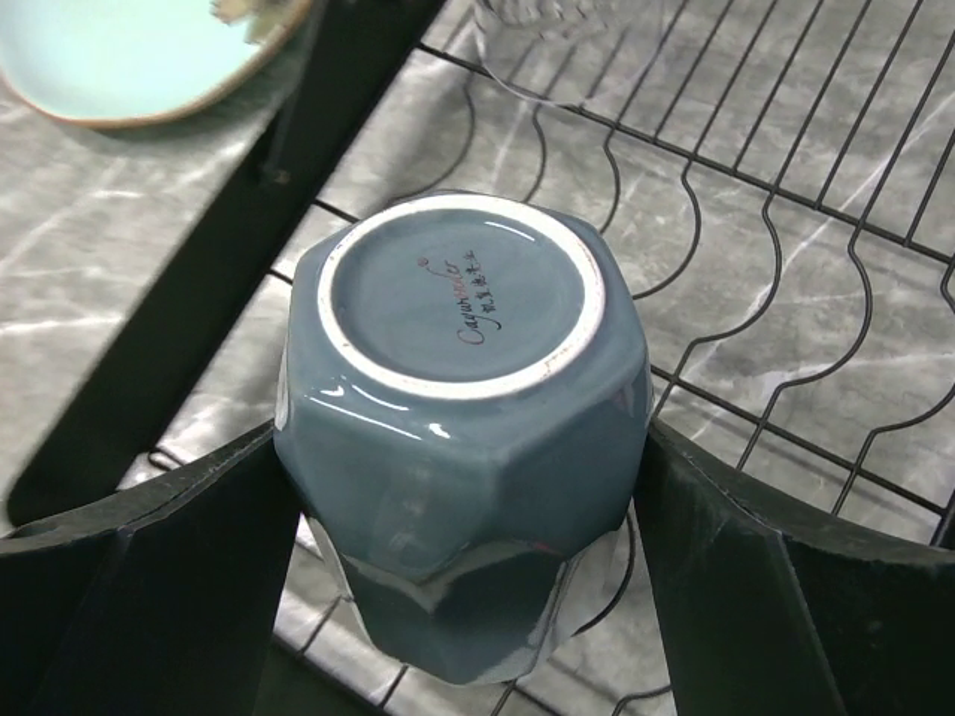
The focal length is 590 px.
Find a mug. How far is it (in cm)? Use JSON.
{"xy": [463, 410], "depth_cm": 8.7}
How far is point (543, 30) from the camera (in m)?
0.295
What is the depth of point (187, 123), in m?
0.312
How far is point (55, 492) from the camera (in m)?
0.211
